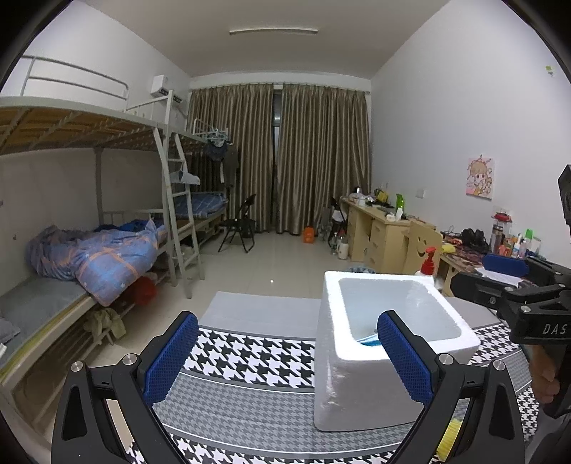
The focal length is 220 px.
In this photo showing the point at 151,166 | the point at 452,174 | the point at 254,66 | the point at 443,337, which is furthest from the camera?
the point at 254,66

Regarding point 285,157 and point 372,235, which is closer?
point 372,235

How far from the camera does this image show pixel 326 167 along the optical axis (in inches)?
138.56

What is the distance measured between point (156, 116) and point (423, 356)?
11.927 feet

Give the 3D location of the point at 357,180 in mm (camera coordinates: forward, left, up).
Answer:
(3573, -1220, 1194)

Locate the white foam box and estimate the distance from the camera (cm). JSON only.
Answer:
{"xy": [357, 375], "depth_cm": 16.5}

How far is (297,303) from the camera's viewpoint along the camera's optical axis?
0.524 m

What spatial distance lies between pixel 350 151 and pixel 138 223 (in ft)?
10.991

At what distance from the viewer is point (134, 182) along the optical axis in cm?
226.7

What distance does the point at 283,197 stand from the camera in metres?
3.682

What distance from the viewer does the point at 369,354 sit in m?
0.163

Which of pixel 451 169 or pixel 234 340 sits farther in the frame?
pixel 451 169

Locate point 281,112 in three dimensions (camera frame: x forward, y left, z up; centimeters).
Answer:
(324.3, 9.7, 231.3)

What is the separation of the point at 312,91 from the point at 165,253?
3.416 m

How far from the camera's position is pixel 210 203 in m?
3.156

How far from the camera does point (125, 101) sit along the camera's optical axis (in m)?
0.889

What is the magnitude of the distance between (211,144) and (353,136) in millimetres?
2363

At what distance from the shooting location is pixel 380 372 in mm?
162
